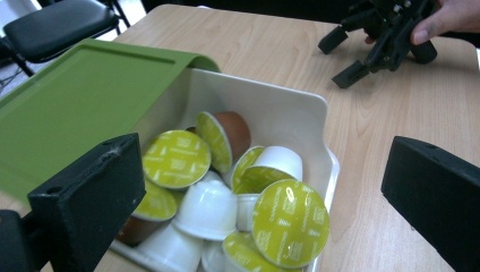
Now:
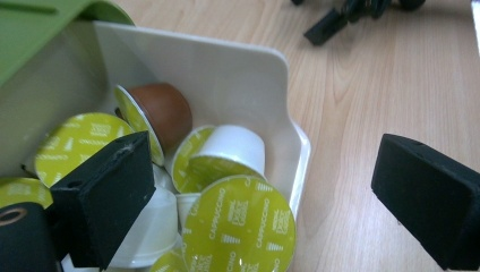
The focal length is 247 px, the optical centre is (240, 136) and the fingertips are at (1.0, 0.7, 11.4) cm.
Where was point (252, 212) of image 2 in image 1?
[299, 205]
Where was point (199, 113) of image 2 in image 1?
[255, 135]
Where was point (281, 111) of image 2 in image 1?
[317, 138]
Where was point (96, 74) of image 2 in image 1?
[181, 102]
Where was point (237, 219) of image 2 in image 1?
[288, 209]
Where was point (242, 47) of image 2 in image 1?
[296, 90]
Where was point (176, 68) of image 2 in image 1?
[243, 102]
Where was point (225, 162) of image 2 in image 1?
[276, 172]
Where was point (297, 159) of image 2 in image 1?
[329, 175]
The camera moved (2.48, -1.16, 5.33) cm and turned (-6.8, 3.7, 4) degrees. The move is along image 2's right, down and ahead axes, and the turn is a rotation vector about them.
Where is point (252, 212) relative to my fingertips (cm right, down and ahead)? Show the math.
In image 1: (299, 205)
Lens distortion: small
With the camera's turn undone = (299, 205) rotated by (6.8, -3.7, -4) degrees = (285, 170)
Shift in y = 170 - 212 = -42 px
Pixels from centre = 170 - 136 = 34 px
Depth = (focal length * move down - pixels from centre * move ahead) / shift = (247 * (-1.16) - 34 * 5.33) / (-42) = (-286.52 - 181.22) / (-42) = -467.74 / (-42) = 11.1 cm
Right of the camera = (x - centre x) * depth / focal length = (252 - 240) * 11.1 / 247 = 0.5 cm
Down from the camera = (y - centre y) * depth / focal length = (212 - 136) * 11.1 / 247 = 3.4 cm
From the fingertips = (right, down, depth) - fingertips = (0.5, 3.4, 11.1) - (1.0, 0.7, 11.4) = (-0.5, 2.7, -0.3) cm
If I closed now, would that point be between the fingertips? no
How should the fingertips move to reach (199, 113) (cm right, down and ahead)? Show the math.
In image 1: (255, 135)
Lens distortion: small
With the camera's turn undone = (255, 135) rotated by (6.8, -3.7, -4) degrees = (238, 105)
Shift in x = 238 - 199 = 39 px
Pixels from centre = 238 - 240 = -2 px
Depth = (focal length * move right - pixels from centre * move ahead) / shift = (247 * 2.48 - (-2) * 5.33) / 39 = (612.56 - (-10.66)) / 39 = 623.22 / 39 = 16.0 cm
Right of the camera = (x - centre x) * depth / focal length = (199 - 240) * 16.0 / 247 = -2.7 cm
Down from the camera = (y - centre y) * depth / focal length = (113 - 136) * 16.0 / 247 = -1.5 cm
From the fingertips = (right, down, depth) - fingertips = (-2.7, -1.5, 16.0) - (1.0, 0.7, 11.4) = (-3.7, -2.2, 4.6) cm
If I closed now, would that point be between the fingertips? no
